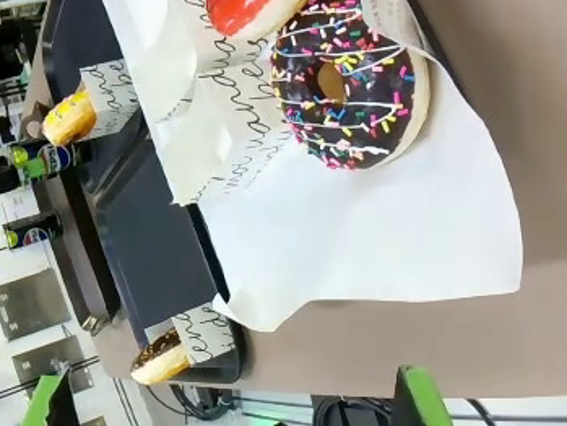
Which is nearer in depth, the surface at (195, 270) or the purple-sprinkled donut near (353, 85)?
the purple-sprinkled donut near (353, 85)
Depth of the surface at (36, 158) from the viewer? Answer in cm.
70.8 cm
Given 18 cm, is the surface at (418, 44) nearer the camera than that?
no
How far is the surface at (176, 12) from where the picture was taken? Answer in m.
0.375 m
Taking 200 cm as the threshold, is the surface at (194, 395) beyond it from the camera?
no
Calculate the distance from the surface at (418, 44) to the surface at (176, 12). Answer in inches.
7.7 in
